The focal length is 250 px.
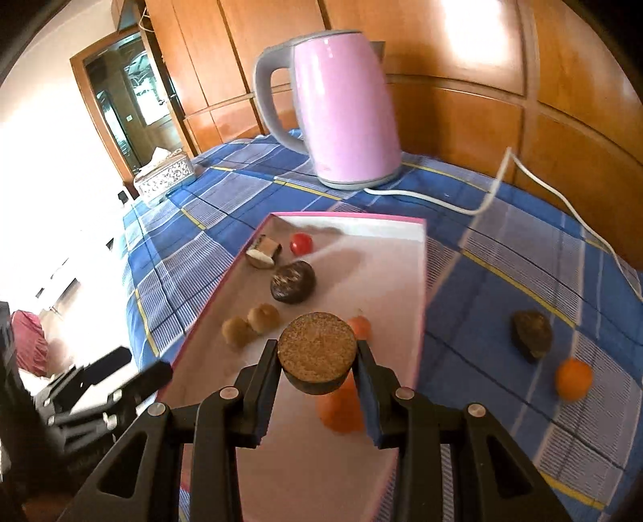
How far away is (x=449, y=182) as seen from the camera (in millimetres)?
311

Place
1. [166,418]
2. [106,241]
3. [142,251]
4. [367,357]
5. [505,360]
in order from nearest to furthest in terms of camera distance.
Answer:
1. [166,418]
2. [367,357]
3. [505,360]
4. [142,251]
5. [106,241]

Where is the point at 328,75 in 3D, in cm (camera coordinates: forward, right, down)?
(22.6, 1.5, -25.3)

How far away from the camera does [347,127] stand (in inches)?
10.85

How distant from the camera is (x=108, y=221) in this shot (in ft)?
5.442

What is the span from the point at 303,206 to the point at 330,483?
32.8cm

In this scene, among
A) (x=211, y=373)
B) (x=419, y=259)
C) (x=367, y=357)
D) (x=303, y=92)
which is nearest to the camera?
(x=367, y=357)

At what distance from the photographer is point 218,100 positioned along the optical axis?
727 millimetres

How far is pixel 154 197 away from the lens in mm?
532

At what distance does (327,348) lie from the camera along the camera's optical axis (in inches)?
4.14

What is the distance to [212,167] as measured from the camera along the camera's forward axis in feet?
2.002

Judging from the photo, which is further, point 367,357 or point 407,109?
point 407,109

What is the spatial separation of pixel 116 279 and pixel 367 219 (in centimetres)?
47.4

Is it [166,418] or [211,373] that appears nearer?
[166,418]

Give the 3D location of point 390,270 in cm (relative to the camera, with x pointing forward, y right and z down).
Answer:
(23.1, 7.1, -1.0)

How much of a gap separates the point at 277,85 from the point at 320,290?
618 mm

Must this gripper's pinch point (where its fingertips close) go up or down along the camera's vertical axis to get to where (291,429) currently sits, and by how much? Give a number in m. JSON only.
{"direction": "down", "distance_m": 0.072}

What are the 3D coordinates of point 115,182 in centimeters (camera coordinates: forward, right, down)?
(164.8, -193.4, -94.4)

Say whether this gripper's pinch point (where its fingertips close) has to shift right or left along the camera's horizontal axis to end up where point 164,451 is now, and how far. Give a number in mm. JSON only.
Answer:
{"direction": "left", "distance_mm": 46}

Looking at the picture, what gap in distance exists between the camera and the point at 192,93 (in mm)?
799

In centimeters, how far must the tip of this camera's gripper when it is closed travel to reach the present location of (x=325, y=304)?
9.4

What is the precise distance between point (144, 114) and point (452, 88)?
13.849 feet

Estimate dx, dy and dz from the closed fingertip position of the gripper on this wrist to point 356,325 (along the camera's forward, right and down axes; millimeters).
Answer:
(51, 29, -3)

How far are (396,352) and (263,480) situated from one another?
14.1 centimetres

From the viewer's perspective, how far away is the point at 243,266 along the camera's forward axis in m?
0.260

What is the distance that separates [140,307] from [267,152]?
472mm

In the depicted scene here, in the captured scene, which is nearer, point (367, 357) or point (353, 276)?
point (367, 357)
